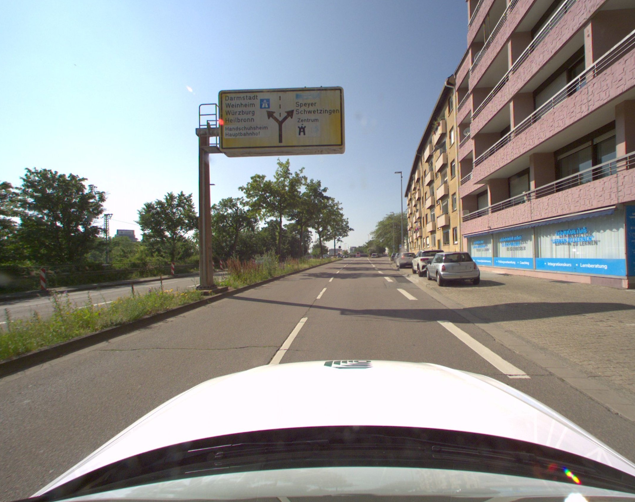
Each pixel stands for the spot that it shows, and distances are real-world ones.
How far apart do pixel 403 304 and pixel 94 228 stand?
2508cm

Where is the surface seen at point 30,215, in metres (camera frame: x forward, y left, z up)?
(21.82, 19.62, 2.43)

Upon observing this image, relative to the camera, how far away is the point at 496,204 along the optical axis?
16.3 metres

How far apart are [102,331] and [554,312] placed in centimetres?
927

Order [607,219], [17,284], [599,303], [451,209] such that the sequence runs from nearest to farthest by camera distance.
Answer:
[599,303] < [607,219] < [17,284] < [451,209]

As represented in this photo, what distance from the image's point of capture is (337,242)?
6373 centimetres

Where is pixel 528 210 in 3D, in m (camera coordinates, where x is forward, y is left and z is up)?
(12.49, -9.85, 1.88)

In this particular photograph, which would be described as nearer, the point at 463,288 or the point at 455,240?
the point at 463,288

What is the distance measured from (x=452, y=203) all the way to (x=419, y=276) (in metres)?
11.3

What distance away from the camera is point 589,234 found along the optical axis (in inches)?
368

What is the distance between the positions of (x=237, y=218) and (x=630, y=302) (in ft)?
132

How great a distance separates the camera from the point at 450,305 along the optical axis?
789cm

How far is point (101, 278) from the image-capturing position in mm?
21635

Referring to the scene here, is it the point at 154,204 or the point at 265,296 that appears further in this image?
the point at 154,204

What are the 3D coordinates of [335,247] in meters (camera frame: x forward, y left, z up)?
(63.34, -4.24, 0.78)

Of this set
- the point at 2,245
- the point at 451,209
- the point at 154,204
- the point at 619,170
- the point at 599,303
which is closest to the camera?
the point at 599,303

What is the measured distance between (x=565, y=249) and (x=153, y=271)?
2888cm

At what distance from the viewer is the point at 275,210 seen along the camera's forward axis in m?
25.9

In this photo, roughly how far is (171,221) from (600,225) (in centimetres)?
3167

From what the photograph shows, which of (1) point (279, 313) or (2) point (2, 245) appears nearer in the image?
(1) point (279, 313)

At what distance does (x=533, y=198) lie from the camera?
12170 mm

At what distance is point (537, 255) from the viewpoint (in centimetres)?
1226

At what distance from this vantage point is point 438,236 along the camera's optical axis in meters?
29.1
